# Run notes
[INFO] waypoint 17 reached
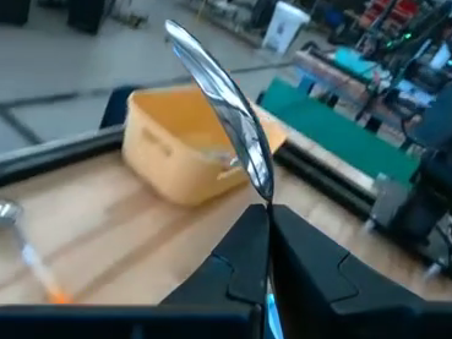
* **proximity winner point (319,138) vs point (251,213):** Point (251,213)
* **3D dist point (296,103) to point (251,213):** 1.58 meters
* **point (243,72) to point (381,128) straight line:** 2.51 meters
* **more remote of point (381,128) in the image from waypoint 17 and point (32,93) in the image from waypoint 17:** Point (32,93) in the image from waypoint 17
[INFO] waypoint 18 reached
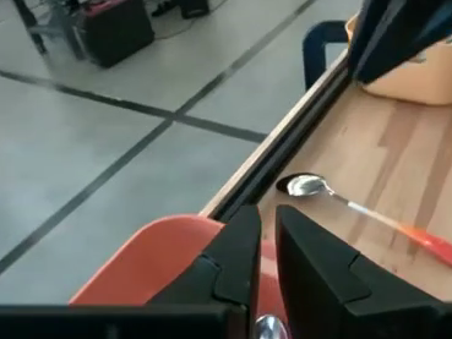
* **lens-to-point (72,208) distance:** 1.77 meters
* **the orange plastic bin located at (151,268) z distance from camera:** 0.27 meters
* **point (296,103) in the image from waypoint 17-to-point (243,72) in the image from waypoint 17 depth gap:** 2.32 meters
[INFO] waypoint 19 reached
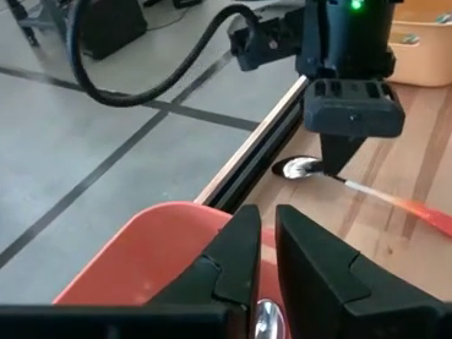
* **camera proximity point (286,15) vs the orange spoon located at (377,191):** Point (286,15)
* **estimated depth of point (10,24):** 4.03 meters
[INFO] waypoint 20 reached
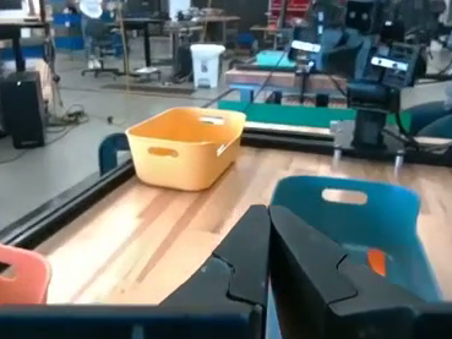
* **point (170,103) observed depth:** 4.80 meters
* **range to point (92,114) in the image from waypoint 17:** 2.25 meters
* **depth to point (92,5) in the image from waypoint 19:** 2.70 meters
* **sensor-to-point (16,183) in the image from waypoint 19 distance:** 1.96 meters
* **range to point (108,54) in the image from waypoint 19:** 2.91 meters
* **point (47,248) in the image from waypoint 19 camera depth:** 1.59 meters
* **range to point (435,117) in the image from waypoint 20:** 1.80 meters
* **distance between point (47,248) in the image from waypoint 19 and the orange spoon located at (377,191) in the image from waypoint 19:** 1.54 meters
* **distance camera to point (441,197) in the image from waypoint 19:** 0.31 meters
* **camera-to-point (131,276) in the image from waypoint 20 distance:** 0.40 meters
